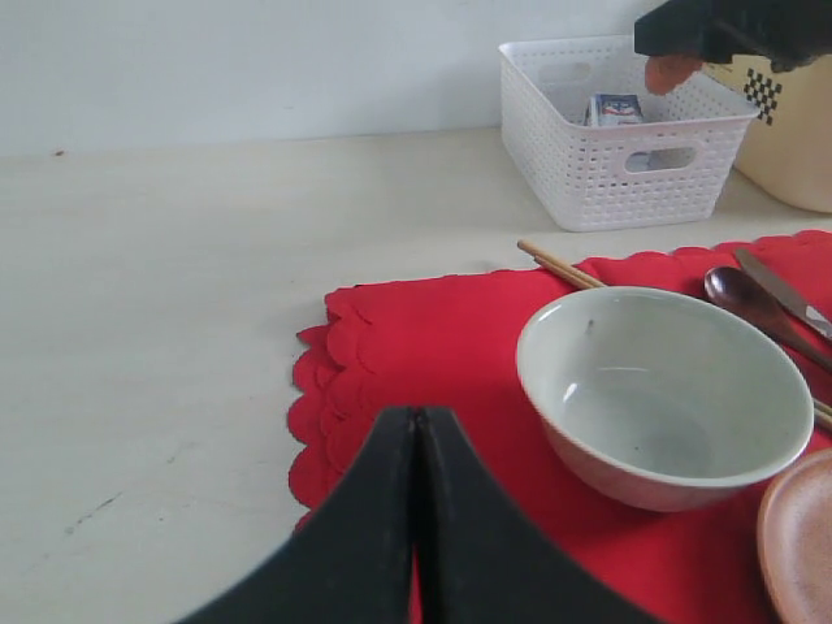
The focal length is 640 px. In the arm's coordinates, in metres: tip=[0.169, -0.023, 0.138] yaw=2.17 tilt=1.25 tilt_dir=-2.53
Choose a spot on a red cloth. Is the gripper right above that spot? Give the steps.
Red cloth: pixel (432, 341)
Going straight down, the gripper lands: below the image
Gap right in the image ≈ 0.006 m
Gap up in the image ≈ 0.207 m
Image right, in the arm's axes = (cos(yaw), sin(yaw)) = (cos(2.17), sin(2.17)) = (-0.564, 0.826)
Image up, in the arm's axes = (-sin(yaw), cos(yaw)) = (-0.826, -0.564)
Move = gap right · image right + gap up · image up = 0.006 · (-0.564, 0.826) + 0.207 · (-0.826, -0.564) = (-0.174, -0.112) m
Target = tip + move = (0.169, -0.023) + (-0.174, -0.112) = (-0.005, -0.135) m
Distance to move = √((-0.174)² + (-0.112)²) = 0.207 m
Lined up (within 0.02 m)? 0.207 ≥ 0.02, so no
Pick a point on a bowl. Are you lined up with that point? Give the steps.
Bowl: pixel (666, 399)
Going straight down, the gripper lands: below the image
Gap right in the image ≈ 0.131 m
Gap up in the image ≈ 0.158 m
Image right, in the arm's axes = (cos(yaw), sin(yaw)) = (cos(2.17), sin(2.17)) = (-0.564, 0.826)
Image up, in the arm's axes = (-sin(yaw), cos(yaw)) = (-0.826, -0.564)
Move = gap right · image right + gap up · image up = 0.131 · (-0.564, 0.826) + 0.158 · (-0.826, -0.564) = (-0.204, 0.019) m
Target = tip + move = (0.169, -0.023) + (-0.204, 0.019) = (-0.035, -0.004) m
Distance to move = √((-0.204)² + 0.019²) = 0.205 m
Lined up (within 0.02 m)? 0.205 ≥ 0.02, so no
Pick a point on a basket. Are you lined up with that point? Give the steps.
Basket: pixel (576, 168)
Going straight down, the gripper lands: below the image
Gap right in the image ≈ 0.113 m
Gap up in the image ≈ 0.344 m
Image right, in the arm's axes = (cos(yaw), sin(yaw)) = (cos(2.17), sin(2.17)) = (-0.564, 0.826)
Image up, in the arm's axes = (-sin(yaw), cos(yaw)) = (-0.826, -0.564)
Move = gap right · image right + gap up · image up = 0.113 · (-0.564, 0.826) + 0.344 · (-0.826, -0.564) = (-0.348, -0.101) m
Target = tip + move = (0.169, -0.023) + (-0.348, -0.101) = (-0.179, -0.124) m
Distance to move = √((-0.348)² + (-0.101)²) = 0.362 m
Lined up (within 0.02 m)? 0.362 ≥ 0.02, so no
